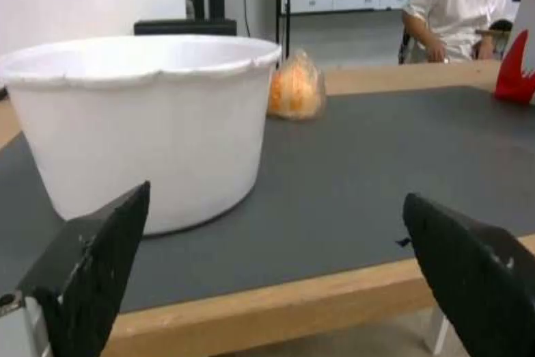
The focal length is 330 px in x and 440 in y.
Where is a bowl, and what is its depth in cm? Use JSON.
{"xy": [140, 121], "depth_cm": 22.1}
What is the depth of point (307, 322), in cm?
22.3
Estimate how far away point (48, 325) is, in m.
0.077
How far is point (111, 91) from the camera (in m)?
0.210
